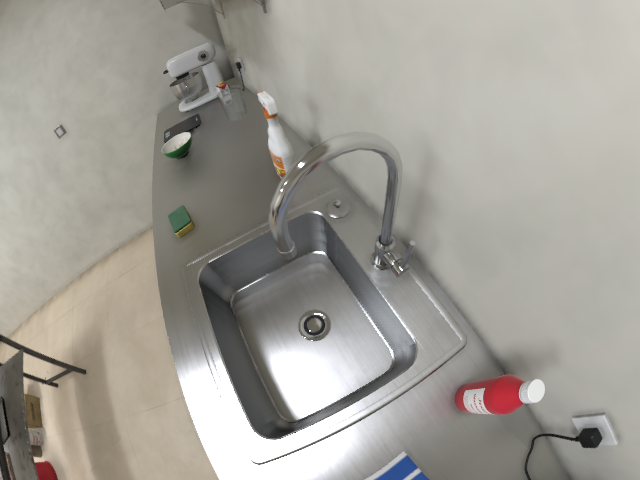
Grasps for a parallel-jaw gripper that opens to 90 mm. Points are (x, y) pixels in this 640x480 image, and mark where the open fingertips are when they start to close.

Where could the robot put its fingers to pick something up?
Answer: [[517, 418], [522, 367]]

